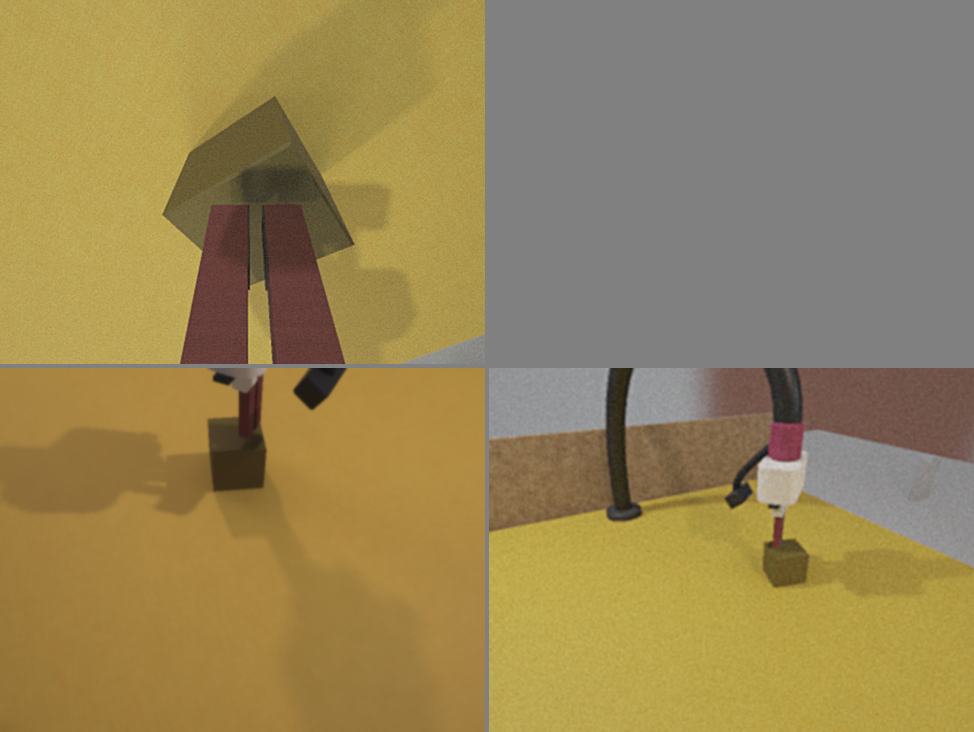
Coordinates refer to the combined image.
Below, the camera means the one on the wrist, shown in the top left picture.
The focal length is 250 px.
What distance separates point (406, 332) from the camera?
27.5 cm
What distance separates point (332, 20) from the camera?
11.7 cm
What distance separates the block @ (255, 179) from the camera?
9.3 cm
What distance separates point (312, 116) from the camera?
14.2 cm
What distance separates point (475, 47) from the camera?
12.2 cm
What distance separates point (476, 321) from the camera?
25.9 cm
